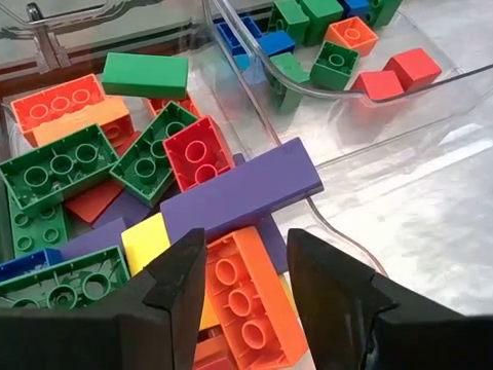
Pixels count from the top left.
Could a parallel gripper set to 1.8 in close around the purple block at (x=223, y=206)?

Yep

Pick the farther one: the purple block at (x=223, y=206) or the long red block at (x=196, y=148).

long red block

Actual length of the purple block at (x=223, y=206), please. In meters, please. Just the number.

0.074

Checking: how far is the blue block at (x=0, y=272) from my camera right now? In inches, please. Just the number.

6.9

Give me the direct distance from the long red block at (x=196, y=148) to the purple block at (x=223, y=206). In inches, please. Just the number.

1.9

